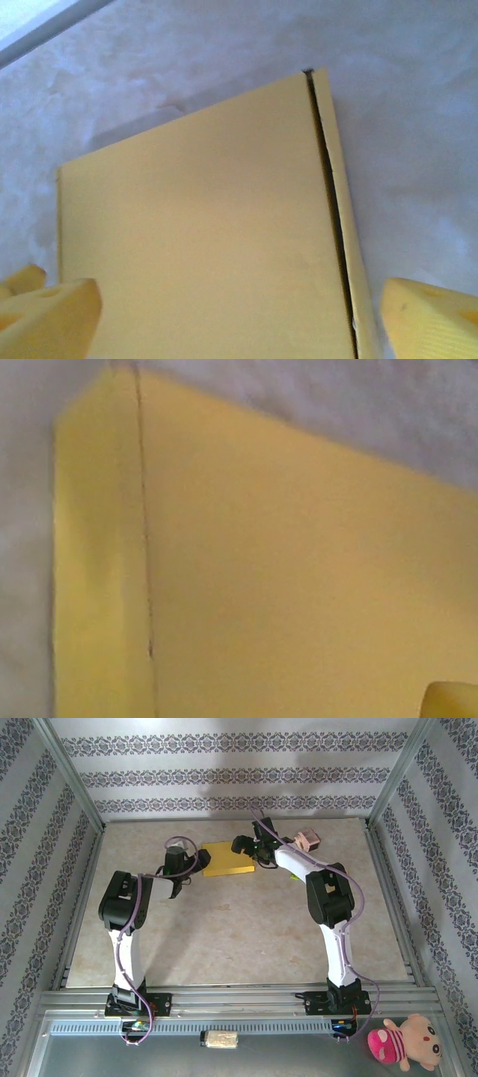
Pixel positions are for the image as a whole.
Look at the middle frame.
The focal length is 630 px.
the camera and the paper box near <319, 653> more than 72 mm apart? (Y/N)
Y.
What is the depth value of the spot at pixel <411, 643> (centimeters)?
About 18.0 cm.
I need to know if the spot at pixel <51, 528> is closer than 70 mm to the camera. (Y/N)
N.
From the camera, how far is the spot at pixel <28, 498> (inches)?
About 5.7 in.
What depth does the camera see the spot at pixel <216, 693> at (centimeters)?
About 12.8 cm.
